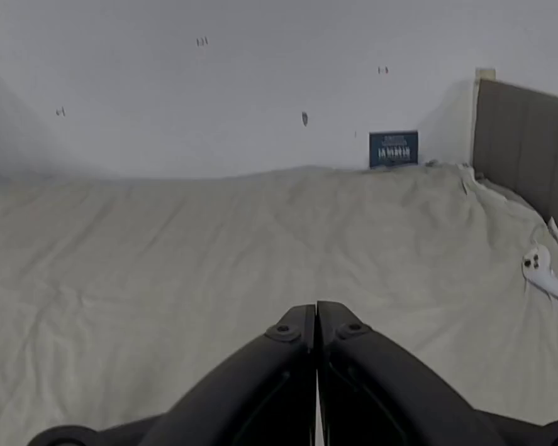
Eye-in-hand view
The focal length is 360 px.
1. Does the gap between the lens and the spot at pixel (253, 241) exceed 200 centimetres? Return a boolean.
False
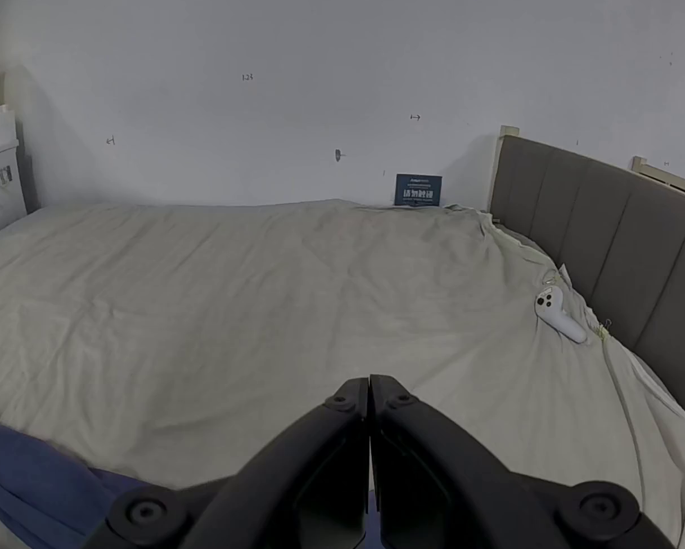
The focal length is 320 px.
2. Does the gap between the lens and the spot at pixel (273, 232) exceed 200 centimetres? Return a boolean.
False
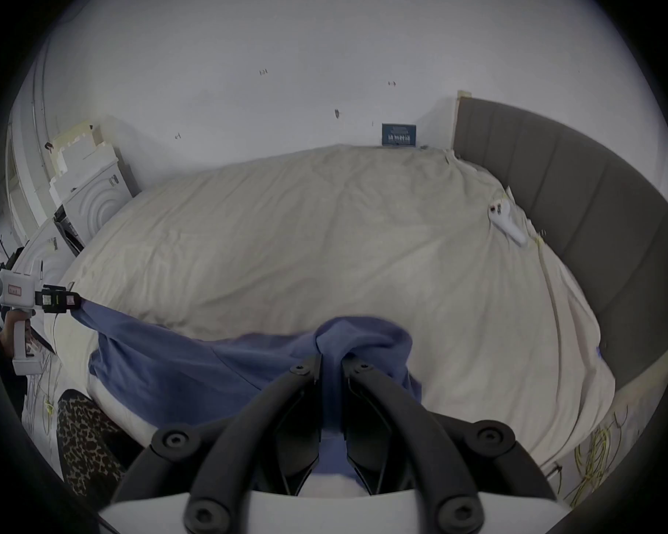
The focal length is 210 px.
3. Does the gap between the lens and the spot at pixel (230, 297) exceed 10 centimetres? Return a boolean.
True
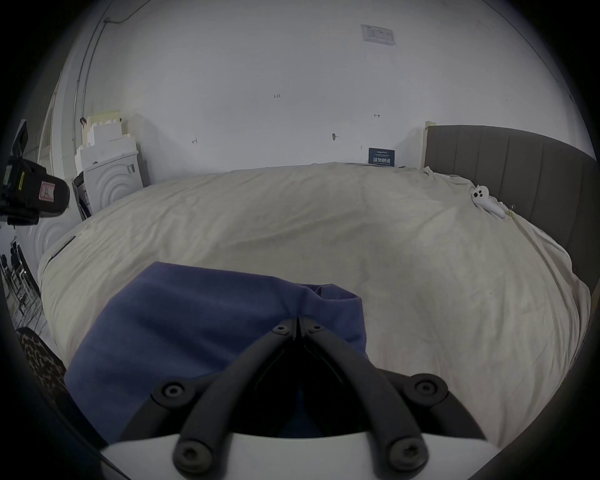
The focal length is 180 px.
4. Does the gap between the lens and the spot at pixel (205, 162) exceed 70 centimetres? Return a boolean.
True
